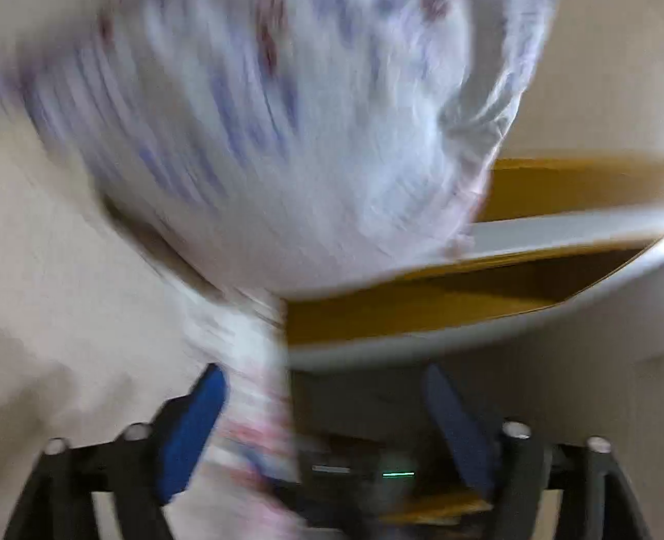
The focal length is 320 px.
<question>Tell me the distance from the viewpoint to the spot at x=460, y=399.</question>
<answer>8.4 centimetres.</answer>
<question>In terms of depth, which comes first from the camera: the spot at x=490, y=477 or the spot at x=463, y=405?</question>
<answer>The spot at x=490, y=477.</answer>
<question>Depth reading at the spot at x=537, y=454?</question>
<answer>5.8 centimetres.</answer>
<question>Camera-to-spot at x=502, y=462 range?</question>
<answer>6.0 centimetres.</answer>
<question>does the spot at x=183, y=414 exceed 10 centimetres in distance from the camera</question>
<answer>No.</answer>
